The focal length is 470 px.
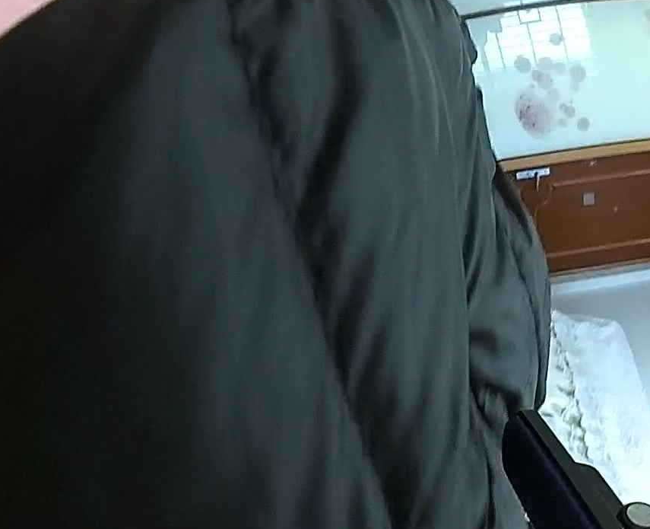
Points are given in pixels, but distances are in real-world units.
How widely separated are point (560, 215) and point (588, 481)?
3.00 metres

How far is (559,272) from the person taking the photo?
2.88m

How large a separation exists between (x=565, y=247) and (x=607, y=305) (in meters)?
0.48

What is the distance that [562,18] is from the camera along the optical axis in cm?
161.1

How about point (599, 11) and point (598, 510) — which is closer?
point (598, 510)

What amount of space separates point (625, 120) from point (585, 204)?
2.974 ft

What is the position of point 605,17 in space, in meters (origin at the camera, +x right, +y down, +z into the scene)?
(1.210, -1.084, 1.546)

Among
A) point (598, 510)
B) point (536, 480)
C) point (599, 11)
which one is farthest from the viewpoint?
point (599, 11)

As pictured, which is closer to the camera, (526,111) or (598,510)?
(598,510)

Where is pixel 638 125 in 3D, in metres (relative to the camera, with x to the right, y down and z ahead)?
(1.462, -0.665, 1.752)

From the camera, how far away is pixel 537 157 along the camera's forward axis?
198.1 cm

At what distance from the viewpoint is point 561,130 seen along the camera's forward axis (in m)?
1.88

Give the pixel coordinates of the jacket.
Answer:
(135, 306)

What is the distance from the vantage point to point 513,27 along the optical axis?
66.77 inches

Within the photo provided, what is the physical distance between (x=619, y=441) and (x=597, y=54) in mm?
1602

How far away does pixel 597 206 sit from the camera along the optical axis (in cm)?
256.9

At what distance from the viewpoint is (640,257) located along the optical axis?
2635mm

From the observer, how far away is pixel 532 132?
1927 mm
